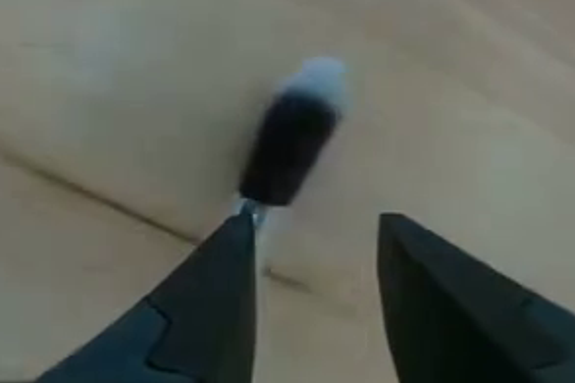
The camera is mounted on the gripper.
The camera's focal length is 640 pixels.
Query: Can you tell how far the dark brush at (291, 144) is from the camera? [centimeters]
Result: About 12.3 cm from the camera.
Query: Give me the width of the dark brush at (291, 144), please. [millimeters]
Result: roughly 13 mm
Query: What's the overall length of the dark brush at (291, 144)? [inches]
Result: It's about 1.3 in long.
